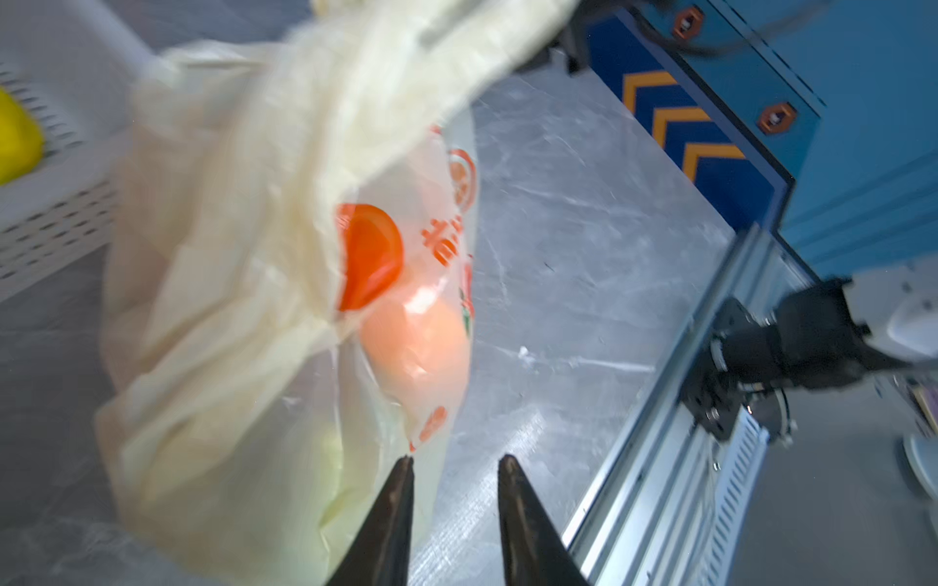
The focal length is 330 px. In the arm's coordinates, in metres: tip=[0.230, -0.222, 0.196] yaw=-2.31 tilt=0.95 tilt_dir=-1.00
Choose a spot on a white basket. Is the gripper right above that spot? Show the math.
White basket: pixel (73, 57)
Spot straight below the gripper: (377, 460)
Gap right in the picture ≈ -0.226 m
Gap up in the picture ≈ 0.221 m
Picture right, in the arm's axes = (cos(yaw), sin(yaw)) = (cos(-2.31), sin(-2.31)) = (-0.674, -0.739)
Picture up, in the arm's axes = (-sin(yaw), cos(yaw)) = (0.739, -0.674)
Move = gap right × picture right + gap up × picture up = -0.226 × (-0.674, -0.739) + 0.221 × (0.739, -0.674) = (0.316, 0.018) m
Goal = tip + move = (0.230, -0.222) + (0.316, 0.018) = (0.546, -0.204) m
Length of the move = √(0.316² + 0.018²) = 0.317 m
Lined up (within 0.02 m)? 0.317 ≥ 0.02, so no
